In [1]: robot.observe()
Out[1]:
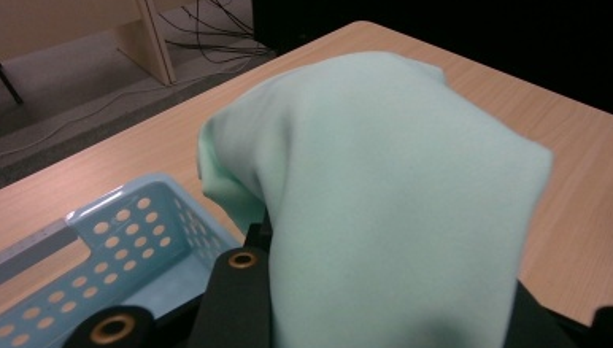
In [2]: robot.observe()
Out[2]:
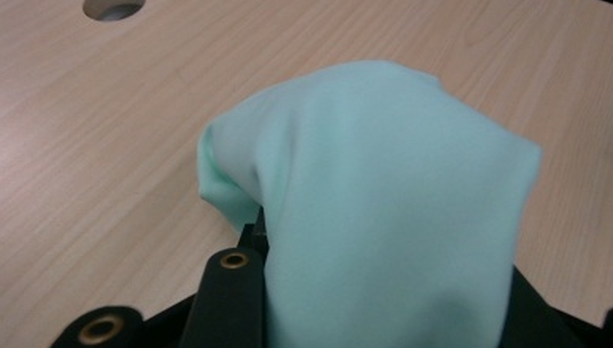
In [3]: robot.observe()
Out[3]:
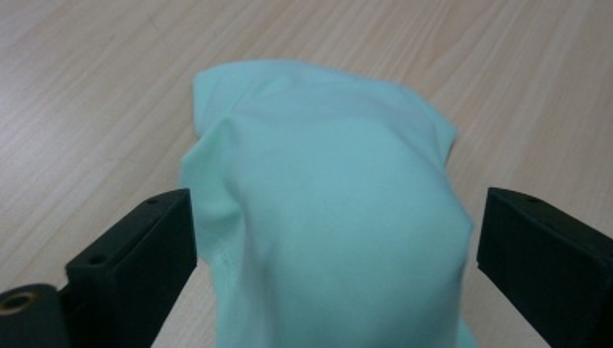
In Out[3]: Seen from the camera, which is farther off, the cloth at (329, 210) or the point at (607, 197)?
point at (607, 197)
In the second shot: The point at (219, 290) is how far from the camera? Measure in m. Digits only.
0.068
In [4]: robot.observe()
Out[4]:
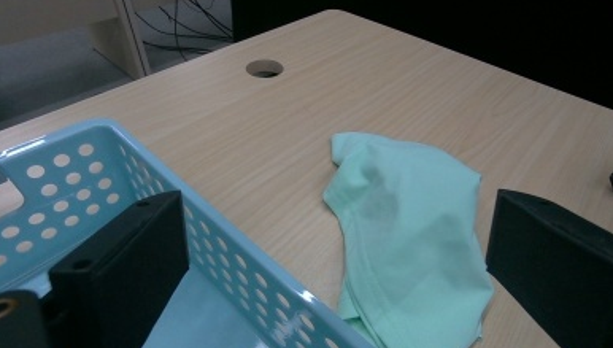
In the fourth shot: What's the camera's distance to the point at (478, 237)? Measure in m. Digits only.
0.278
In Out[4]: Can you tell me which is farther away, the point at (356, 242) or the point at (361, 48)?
point at (361, 48)
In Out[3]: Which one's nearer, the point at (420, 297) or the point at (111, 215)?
point at (420, 297)
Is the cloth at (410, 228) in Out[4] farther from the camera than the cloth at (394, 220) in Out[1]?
yep
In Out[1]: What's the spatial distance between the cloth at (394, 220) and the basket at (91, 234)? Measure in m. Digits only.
0.226
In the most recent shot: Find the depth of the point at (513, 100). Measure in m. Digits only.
0.430
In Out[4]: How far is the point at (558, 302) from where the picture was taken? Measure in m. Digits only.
0.071
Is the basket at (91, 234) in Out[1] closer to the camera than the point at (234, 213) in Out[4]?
yep
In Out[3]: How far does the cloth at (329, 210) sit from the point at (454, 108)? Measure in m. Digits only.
0.118
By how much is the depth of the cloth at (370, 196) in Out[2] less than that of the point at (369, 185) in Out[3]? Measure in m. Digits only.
0.029
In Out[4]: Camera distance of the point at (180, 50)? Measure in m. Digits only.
1.862
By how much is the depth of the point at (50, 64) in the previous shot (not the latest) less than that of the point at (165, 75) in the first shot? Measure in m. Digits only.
1.461
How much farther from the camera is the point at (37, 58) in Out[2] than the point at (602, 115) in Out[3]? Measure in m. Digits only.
0.078
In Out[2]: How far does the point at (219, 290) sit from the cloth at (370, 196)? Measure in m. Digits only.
0.035
